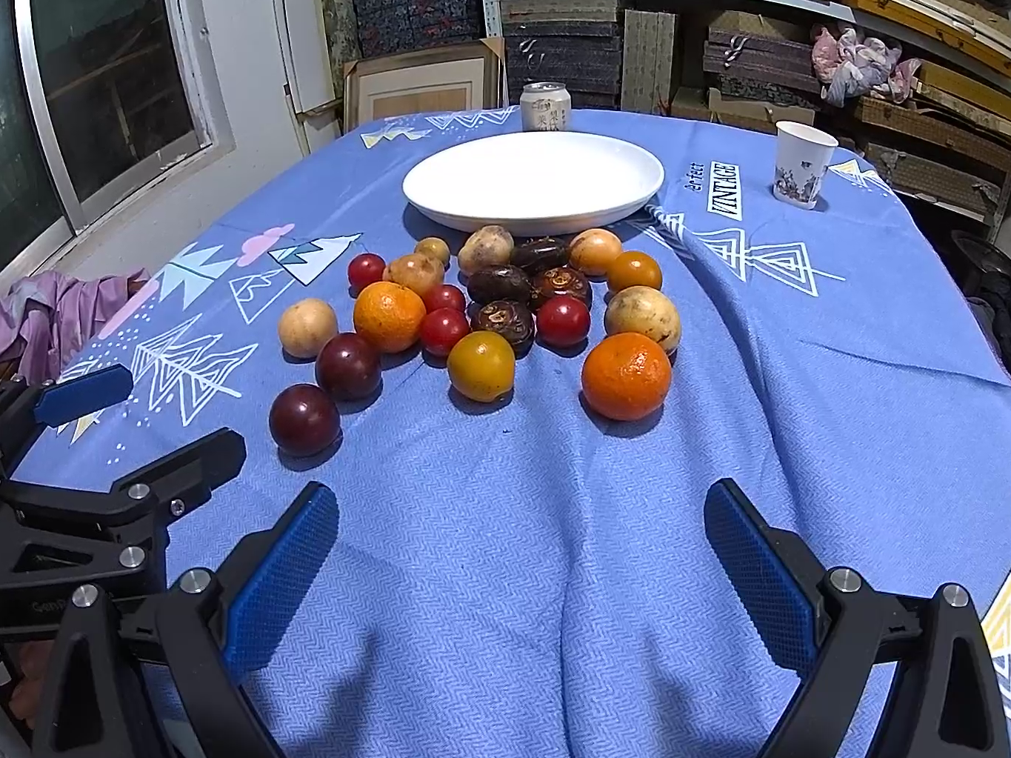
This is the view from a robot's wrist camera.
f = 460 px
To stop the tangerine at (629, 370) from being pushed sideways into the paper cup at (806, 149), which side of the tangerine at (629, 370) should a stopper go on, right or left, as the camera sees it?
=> right
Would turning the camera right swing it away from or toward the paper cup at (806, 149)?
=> toward
